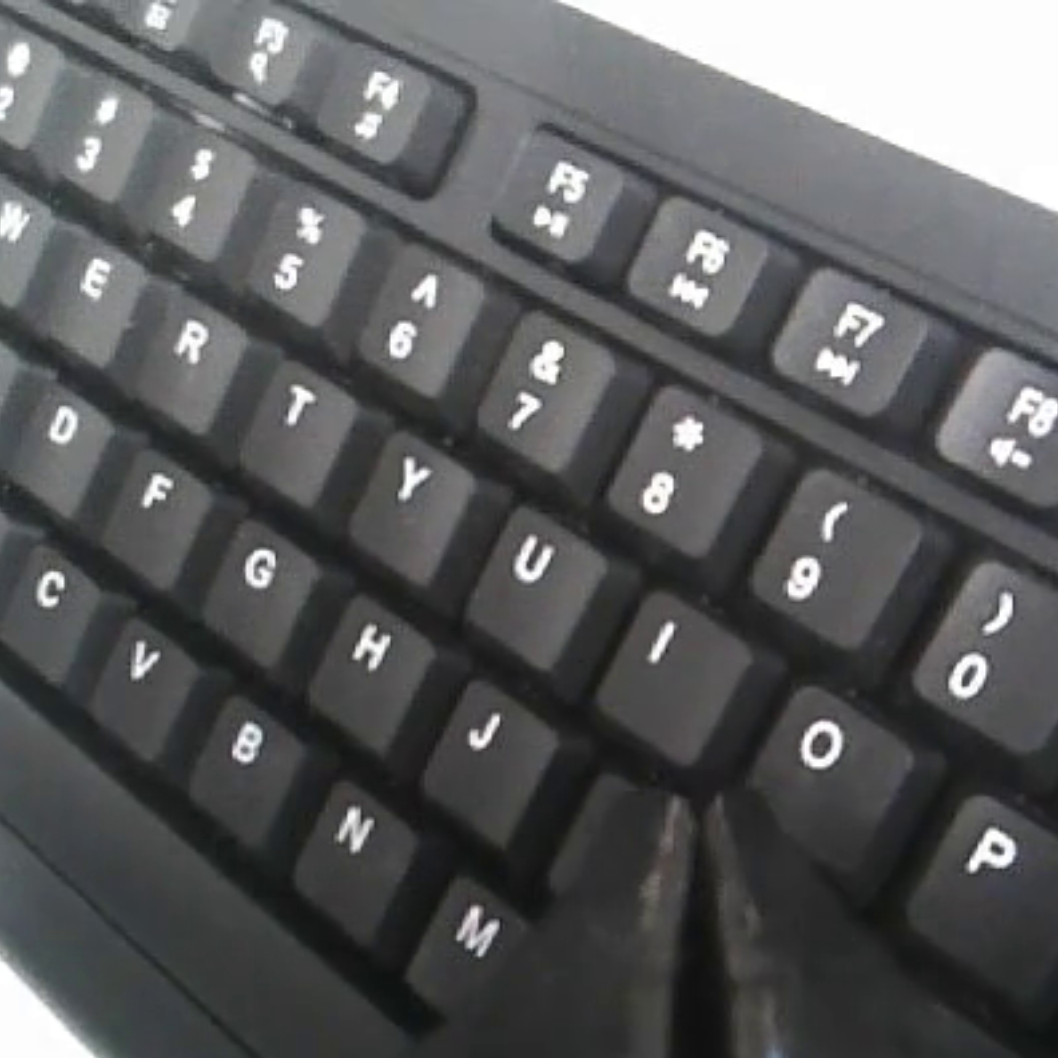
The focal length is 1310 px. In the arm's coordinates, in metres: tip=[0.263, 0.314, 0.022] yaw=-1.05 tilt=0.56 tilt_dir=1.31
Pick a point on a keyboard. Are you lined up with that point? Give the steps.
Keyboard: at (394, 439)
Going straight down, the gripper lands at: (745, 928)
Offset right in the picture ≈ -0.045 m
Offset up in the picture ≈ 0.051 m
Picture right, in the arm's axes = (cos(yaw), sin(yaw)) = (cos(-1.05), sin(-1.05)) = (0.498, -0.867)
Picture up, in the arm's axes = (-sin(yaw), cos(yaw)) = (0.867, 0.498)
Move = offset right × picture right + offset up × picture up = -0.045 × (0.498, -0.867) + 0.051 × (0.867, 0.498) = (0.022, 0.064) m
Target = tip + move = (0.263, 0.314) + (0.022, 0.064) = (0.285, 0.378) m
Distance to move = √(0.022² + 0.064²) = 0.068 m
Lined up (within 0.02 m)? 0.068 ≥ 0.02, so no
